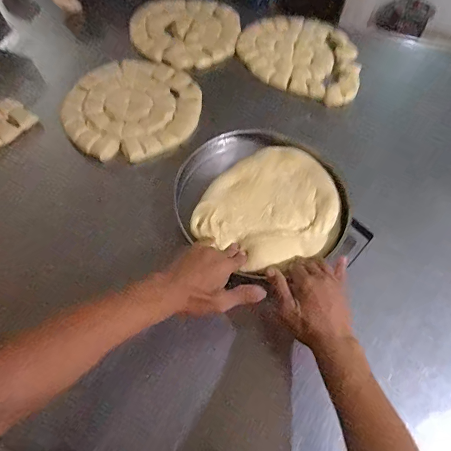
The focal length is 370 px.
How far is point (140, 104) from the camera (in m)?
0.807
